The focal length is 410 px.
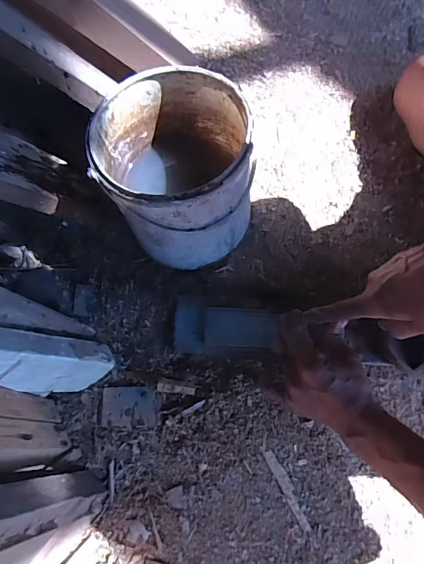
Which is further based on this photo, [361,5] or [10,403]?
[361,5]

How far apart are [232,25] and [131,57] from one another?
30.2 centimetres

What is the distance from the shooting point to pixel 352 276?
587 mm

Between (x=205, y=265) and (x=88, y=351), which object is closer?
(x=88, y=351)

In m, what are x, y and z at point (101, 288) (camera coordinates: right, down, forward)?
(-0.158, 0.010, 0.594)

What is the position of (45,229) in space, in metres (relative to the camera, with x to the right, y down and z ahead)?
(-0.255, -0.080, 0.634)

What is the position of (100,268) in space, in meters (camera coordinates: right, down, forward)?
(-0.162, -0.020, 0.602)

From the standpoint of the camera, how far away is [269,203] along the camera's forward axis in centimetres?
61.8

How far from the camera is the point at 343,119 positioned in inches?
26.48

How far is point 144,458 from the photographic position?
53.1cm

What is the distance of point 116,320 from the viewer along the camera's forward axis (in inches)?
22.89

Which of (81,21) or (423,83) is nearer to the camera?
(81,21)

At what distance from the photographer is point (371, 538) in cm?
50.9

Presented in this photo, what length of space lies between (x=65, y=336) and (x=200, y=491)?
0.256 meters

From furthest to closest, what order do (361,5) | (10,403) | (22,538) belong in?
(361,5) → (10,403) → (22,538)

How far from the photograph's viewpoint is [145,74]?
0.473 metres

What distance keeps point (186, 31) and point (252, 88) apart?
0.159m

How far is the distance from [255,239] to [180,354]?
19.7 cm

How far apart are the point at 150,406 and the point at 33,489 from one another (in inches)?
7.02

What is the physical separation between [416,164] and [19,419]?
65.2 cm

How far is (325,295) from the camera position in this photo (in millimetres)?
574

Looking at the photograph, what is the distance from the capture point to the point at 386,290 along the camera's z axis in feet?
1.435

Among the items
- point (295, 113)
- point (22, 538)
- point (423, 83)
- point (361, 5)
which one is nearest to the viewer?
point (22, 538)
